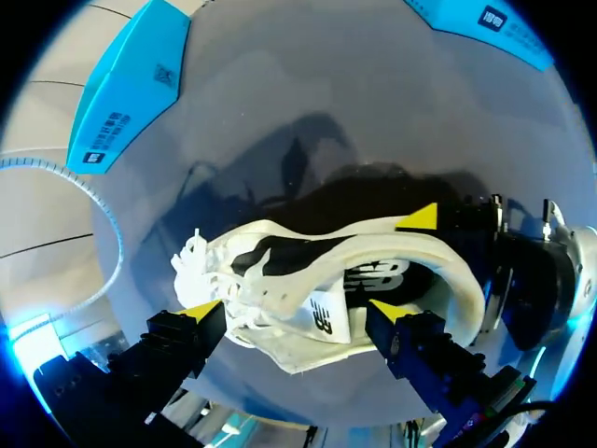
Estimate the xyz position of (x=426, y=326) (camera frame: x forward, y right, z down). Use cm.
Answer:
(6.1, 5.3, 4.0)

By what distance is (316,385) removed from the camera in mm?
224

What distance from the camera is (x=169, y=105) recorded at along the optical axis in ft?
0.75

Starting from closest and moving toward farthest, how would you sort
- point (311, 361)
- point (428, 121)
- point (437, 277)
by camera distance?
point (311, 361), point (437, 277), point (428, 121)

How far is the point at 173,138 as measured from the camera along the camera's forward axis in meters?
0.24

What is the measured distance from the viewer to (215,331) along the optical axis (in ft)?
0.29

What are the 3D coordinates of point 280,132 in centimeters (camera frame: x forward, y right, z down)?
(19.3, -1.8, -10.3)

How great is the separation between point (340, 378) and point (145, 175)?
45.1cm

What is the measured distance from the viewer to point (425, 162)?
0.515 feet

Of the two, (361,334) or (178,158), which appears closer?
(361,334)

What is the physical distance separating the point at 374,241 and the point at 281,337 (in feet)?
0.29

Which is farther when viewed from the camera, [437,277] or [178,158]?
[178,158]

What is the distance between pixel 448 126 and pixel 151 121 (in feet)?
1.46

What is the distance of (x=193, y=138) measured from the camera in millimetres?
225

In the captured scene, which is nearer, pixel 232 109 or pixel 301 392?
pixel 232 109

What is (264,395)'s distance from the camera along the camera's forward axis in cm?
25.9

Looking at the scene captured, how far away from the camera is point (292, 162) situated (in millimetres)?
194

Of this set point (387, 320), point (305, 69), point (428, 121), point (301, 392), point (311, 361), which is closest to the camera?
point (387, 320)

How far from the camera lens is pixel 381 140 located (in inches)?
6.56

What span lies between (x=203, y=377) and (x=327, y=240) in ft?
1.39

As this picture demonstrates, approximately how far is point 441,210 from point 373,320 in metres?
0.10

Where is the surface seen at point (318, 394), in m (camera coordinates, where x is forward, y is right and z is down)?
(0.227, 0.034, 0.259)

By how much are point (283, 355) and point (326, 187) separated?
0.15 meters
